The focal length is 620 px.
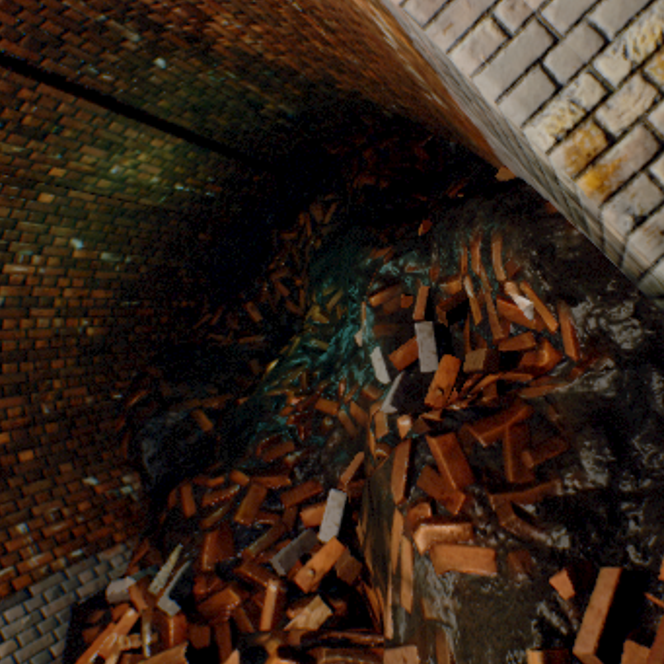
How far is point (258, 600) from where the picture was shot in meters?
4.06

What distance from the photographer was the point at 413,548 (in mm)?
2643

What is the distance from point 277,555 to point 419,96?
10.6ft

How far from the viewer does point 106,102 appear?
16.6 feet

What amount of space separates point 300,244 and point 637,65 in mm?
5674

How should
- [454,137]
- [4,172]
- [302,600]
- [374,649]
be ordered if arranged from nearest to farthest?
[374,649]
[302,600]
[4,172]
[454,137]

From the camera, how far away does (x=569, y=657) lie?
205 centimetres

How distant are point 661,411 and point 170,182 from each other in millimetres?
5110

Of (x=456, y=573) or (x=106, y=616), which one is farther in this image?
(x=106, y=616)

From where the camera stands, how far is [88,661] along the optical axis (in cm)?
441

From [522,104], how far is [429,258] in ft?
8.82

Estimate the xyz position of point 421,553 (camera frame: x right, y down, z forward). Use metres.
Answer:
(0.39, 0.91, 2.59)

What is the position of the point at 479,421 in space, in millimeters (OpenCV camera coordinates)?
(708, 414, 2866)

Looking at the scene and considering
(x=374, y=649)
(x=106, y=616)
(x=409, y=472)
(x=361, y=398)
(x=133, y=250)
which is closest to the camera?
(x=409, y=472)

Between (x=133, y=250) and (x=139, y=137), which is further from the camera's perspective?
(x=133, y=250)

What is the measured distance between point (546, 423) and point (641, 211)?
153 cm

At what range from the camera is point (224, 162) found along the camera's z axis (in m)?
6.47

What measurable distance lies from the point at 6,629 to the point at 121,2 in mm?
4229

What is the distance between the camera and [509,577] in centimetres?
237

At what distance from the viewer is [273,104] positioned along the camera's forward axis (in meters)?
5.85

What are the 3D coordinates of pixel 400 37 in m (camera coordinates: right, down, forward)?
(0.27, -1.14, 2.33)

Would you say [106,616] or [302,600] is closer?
[302,600]

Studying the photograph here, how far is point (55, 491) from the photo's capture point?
577 centimetres
